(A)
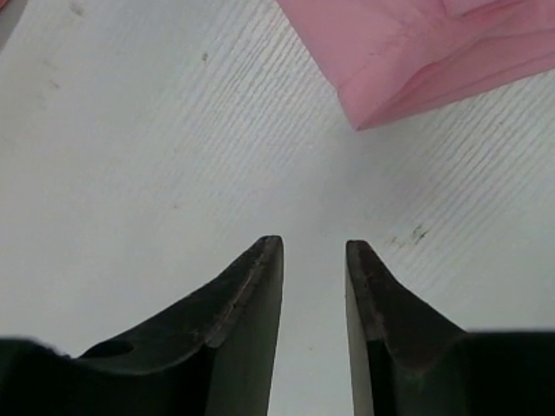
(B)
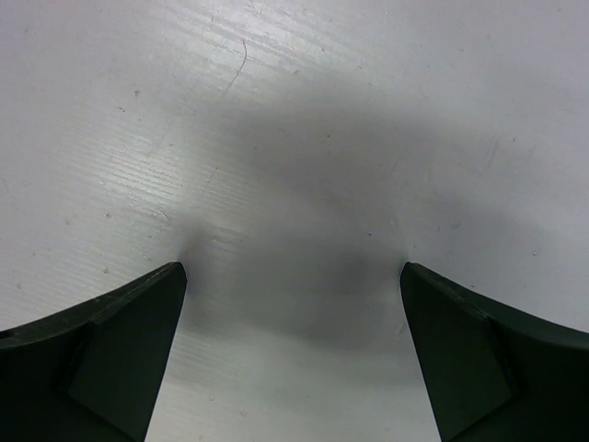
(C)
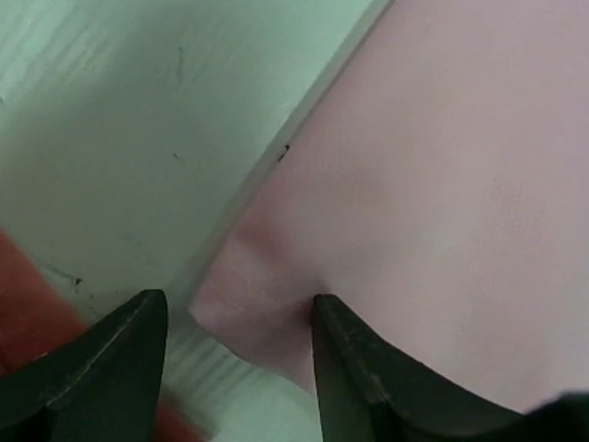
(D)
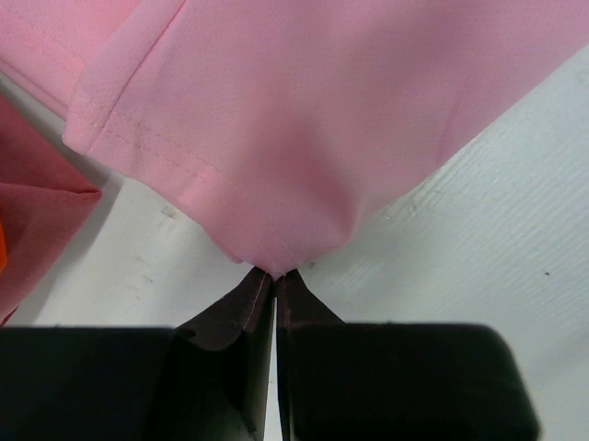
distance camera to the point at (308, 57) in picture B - 123 mm
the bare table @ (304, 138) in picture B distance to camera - 131 mm
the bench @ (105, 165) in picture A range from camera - 274 mm
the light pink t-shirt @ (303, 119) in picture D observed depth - 122 mm
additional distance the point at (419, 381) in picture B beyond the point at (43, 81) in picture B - 36 mm
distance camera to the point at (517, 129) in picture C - 155 mm
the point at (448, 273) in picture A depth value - 260 mm
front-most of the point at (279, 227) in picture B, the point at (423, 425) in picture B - the point at (279, 227) in picture B
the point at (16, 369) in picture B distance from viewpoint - 61 mm
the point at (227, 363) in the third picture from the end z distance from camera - 161 mm
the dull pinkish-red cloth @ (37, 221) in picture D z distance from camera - 121 mm
